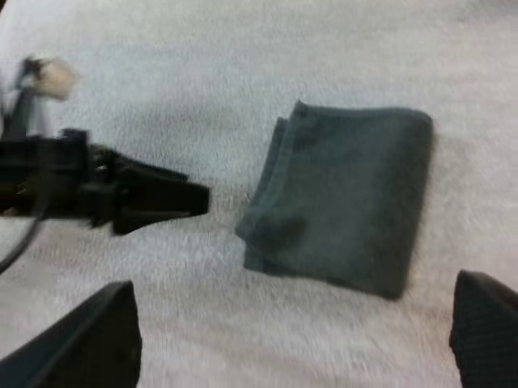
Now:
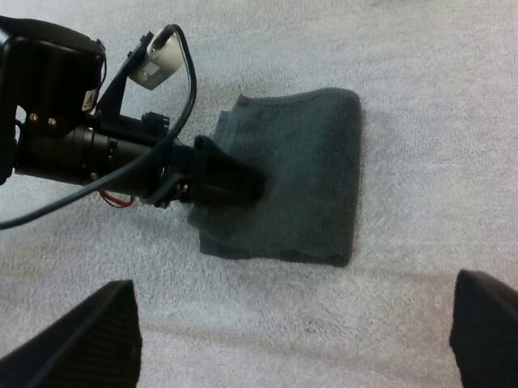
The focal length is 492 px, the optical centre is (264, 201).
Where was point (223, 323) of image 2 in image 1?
[265, 345]
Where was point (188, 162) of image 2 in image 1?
moved
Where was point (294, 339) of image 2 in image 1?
[339, 372]
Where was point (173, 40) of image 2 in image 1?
moved
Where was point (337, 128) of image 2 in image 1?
[405, 150]
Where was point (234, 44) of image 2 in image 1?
[300, 49]
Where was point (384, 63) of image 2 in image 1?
[463, 85]
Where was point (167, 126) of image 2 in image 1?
moved
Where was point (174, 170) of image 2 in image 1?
moved
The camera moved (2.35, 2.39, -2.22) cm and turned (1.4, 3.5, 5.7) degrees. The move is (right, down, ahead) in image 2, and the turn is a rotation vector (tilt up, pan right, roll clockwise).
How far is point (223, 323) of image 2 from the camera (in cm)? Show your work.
Same point in image 1: (265, 345)
Lens distortion: small
With the camera's turn undone = (265, 345) rotated by (-1.4, -3.5, -5.7) degrees = (250, 359)
Shift in y = 359 − 323 = 36 px
Pixels from centre = 359 − 201 = 158 px
Depth = (focal length × move down − pixels from centre × move ahead) ÷ shift = (492 × 2.39 − 158 × (-2.22)) ÷ 36 = (1175.88 − (-350.76)) ÷ 36 = 1526.64 ÷ 36 = 42.4 cm
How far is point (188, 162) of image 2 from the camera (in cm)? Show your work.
Same point in image 1: it moved, so can't triangulate
Estimated depth ≈ 37.7 cm
